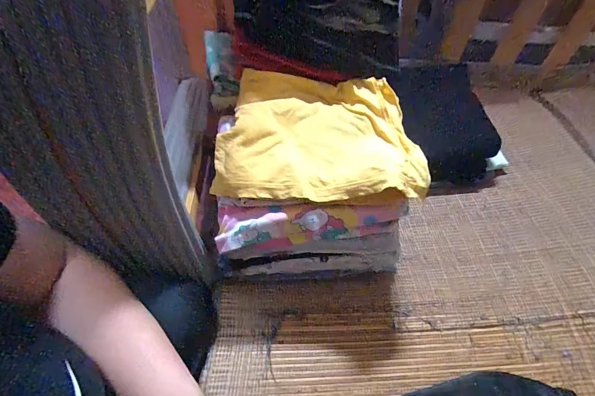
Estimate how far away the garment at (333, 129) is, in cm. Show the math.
Edge pixels: (215, 145), (427, 160)
True span ≈ 27.4 cm
Span in pixels = sqrt((427 - 215)^2 + (160 - 145)^2) = 213 px
Focal length ≈ 330 px
Distance from the camera = focal length * true span / span in pixels = 330 * 27.4 / 213 = 42.5 cm
